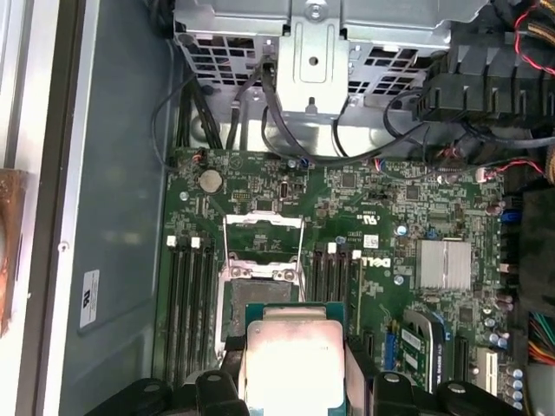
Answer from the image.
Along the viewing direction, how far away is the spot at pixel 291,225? 12.0 in.
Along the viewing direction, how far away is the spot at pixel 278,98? 9.1 in.
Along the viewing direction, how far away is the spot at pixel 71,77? 6.3 in.
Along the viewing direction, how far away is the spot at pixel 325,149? 12.8 in.
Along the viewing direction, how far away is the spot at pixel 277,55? 9.2 in.
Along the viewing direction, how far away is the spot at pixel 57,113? 6.2 in.
